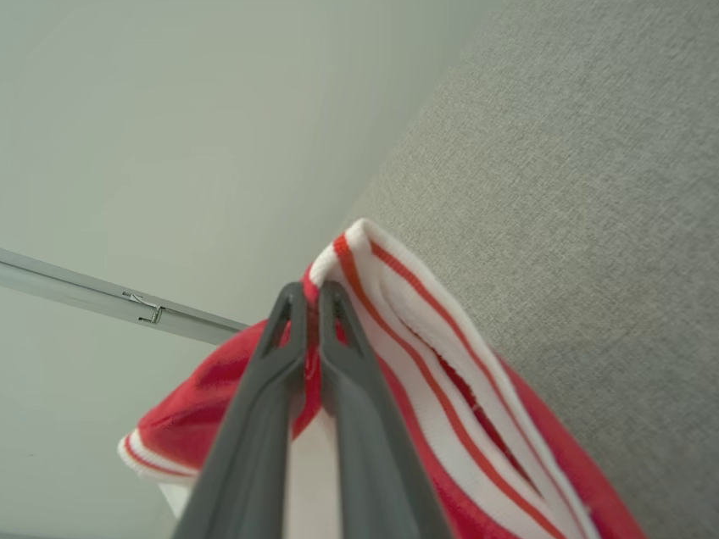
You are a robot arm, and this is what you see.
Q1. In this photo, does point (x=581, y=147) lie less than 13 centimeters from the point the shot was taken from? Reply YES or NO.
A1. NO

